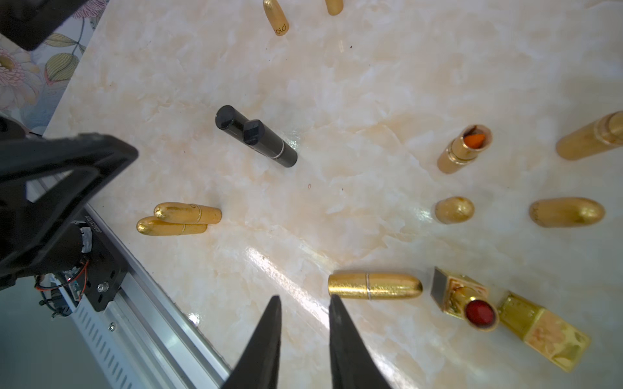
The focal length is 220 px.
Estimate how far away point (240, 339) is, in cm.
22.5
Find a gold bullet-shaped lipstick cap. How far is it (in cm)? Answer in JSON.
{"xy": [351, 285], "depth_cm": 17.4}
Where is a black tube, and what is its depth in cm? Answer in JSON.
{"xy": [262, 139], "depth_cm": 17.3}
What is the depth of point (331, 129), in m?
0.227
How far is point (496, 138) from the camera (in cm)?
17.8
